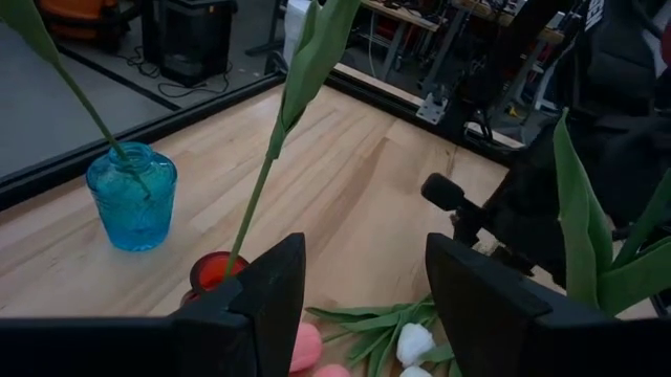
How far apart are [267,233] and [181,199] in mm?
109

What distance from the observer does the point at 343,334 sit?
323 millimetres

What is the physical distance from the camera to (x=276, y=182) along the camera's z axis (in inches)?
18.45

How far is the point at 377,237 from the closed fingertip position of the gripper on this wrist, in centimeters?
33.7

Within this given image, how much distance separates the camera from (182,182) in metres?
0.42

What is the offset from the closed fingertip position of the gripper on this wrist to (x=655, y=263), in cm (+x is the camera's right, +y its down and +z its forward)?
(10.9, 0.8, 1.6)

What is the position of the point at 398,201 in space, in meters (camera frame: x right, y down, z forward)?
(0.092, 0.015, 0.513)

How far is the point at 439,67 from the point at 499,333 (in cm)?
319.1

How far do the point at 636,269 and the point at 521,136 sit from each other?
3.32m

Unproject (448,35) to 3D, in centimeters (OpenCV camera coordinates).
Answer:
(82.1, -116.3, 250.5)

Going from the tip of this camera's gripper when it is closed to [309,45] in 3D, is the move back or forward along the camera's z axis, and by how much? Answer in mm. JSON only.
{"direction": "forward", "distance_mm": 59}

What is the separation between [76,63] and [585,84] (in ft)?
8.72

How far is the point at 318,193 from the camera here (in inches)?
18.74

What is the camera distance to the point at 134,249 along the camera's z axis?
32.8 cm

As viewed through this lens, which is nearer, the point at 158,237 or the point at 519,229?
the point at 519,229

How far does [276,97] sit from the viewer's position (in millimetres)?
659

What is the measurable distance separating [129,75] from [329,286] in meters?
2.37

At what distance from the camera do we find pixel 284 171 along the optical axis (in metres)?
0.49

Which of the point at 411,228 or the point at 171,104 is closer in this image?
the point at 411,228

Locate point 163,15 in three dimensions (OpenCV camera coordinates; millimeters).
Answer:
(-1066, -1077, 2051)

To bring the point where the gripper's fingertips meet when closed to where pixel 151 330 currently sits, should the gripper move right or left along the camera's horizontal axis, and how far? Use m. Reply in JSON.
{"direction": "left", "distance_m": 0.029}

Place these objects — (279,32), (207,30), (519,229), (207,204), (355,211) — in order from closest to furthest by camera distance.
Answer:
(519,229) < (207,204) < (355,211) < (207,30) < (279,32)

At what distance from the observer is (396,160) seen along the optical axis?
1.985 ft

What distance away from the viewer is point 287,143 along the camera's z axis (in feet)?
1.80

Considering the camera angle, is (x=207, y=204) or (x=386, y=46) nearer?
(x=207, y=204)

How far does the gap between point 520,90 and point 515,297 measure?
325.9cm

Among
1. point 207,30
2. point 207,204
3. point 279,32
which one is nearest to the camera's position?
point 207,204
